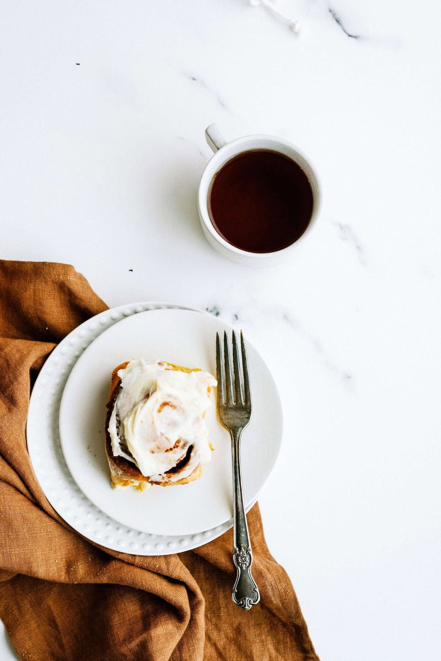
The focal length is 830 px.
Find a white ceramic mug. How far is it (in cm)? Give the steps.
Location: (219, 163)
Opposite edges: (244, 136), (253, 265)
Size in the image = sqrt((253 - 244)**2 + (265 - 136)**2) = 129 px
Real size ~ 8.9 cm
Distance from the camera = focal length * real size / size in the image = 830 * 8.9 / 129 = 57.3 cm
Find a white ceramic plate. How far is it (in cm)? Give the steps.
Location: (56, 461)
Opposite edges: (60, 342), (118, 550)
Size in the image = sqrt((118 - 60)**2 + (550 - 342)**2) = 216 px
Real size ~ 14.9 cm
Distance from the camera = focal length * real size / size in the image = 830 * 14.9 / 216 = 57.3 cm
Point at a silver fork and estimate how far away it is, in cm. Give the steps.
Location: (236, 424)
Opposite edges: (224, 332), (246, 610)
Size in the image = sqrt((246 - 224)**2 + (610 - 332)**2) = 279 px
Real size ~ 19.1 cm
Distance from the camera = focal length * real size / size in the image = 830 * 19.1 / 279 = 56.8 cm
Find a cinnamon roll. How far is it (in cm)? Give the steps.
Location: (157, 424)
Opposite edges: (149, 485), (165, 362)
Size in the image = sqrt((165 - 149)**2 + (485 - 362)**2) = 124 px
Real size ~ 8.1 cm
Distance from the camera = focal length * real size / size in the image = 830 * 8.1 / 124 = 54.2 cm
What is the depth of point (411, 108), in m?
0.635
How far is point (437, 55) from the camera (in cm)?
63.6
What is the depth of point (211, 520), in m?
0.565
